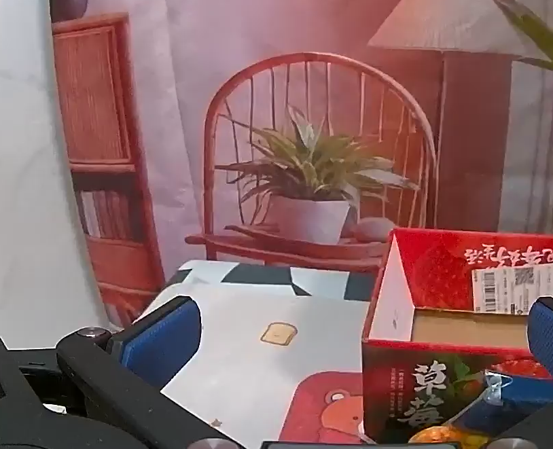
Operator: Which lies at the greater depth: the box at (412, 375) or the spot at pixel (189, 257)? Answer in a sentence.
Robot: The spot at pixel (189, 257) is the farther one.
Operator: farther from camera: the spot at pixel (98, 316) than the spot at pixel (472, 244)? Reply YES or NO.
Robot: YES
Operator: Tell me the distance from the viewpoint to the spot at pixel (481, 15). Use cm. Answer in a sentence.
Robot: That's 67.1 centimeters.
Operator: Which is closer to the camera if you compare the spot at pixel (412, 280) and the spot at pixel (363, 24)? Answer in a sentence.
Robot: The spot at pixel (412, 280) is in front.
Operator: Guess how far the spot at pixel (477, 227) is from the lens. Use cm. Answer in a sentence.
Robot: Its depth is about 82.1 centimeters.
